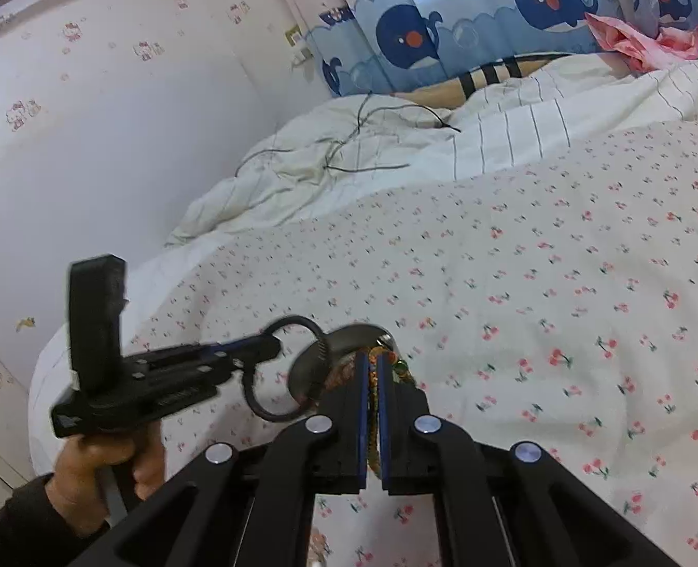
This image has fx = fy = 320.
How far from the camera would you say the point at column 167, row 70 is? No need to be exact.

Somewhere near 82 cm.

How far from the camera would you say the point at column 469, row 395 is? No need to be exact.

Somewhere near 21 cm.

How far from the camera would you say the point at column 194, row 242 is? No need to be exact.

Somewhere near 74 cm.

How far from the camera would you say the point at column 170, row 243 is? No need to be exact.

Somewhere near 81 cm.

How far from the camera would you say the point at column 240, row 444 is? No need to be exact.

Somewhere near 28 cm.

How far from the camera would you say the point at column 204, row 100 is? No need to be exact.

Somewhere near 93 cm.

